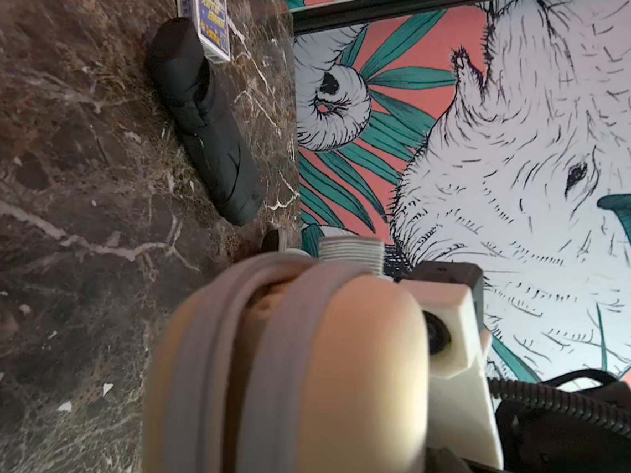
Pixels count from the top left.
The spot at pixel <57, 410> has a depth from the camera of 18.5cm.
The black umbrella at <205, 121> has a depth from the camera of 28.3cm.
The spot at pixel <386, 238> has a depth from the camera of 72.6cm.
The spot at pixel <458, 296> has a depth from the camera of 14.3cm.
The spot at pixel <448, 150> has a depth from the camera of 70.5cm.
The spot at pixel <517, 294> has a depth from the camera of 67.3cm.
